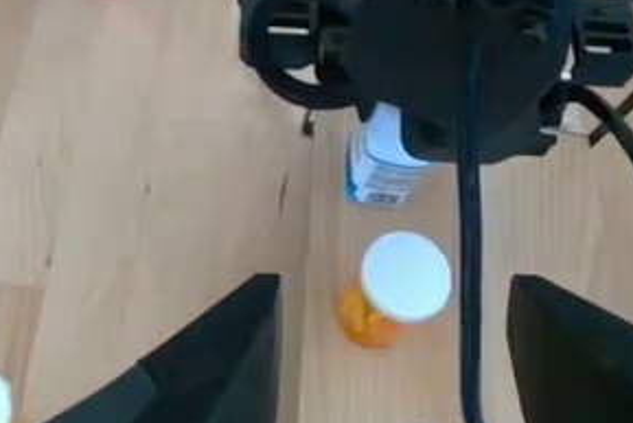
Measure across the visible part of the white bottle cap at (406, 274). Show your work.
True span: about 4.6 cm
Endpoints: (406, 233), (406, 323)
Span in the image = 323 - 233 = 90 px
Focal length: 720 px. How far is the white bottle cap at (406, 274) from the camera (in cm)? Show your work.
Distance = focal length * true span / span in the image = 720 * 4.6 / 90 = 36.8 cm
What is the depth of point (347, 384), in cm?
38.5
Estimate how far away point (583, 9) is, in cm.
32.2
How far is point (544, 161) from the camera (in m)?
0.491
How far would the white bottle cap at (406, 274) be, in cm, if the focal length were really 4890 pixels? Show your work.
Distance = focal length * true span / span in the image = 4890 * 4.6 / 90 = 249.9 cm
